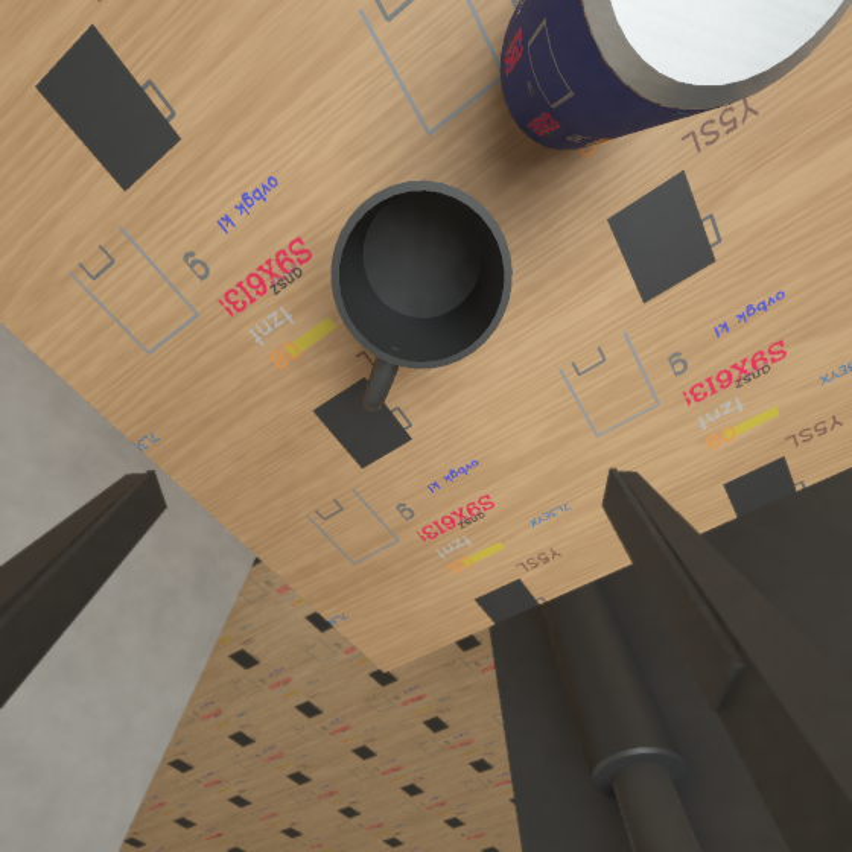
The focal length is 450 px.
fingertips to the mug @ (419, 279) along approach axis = 17cm
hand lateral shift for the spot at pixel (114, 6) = 12cm to the left
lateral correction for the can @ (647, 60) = 6cm to the right
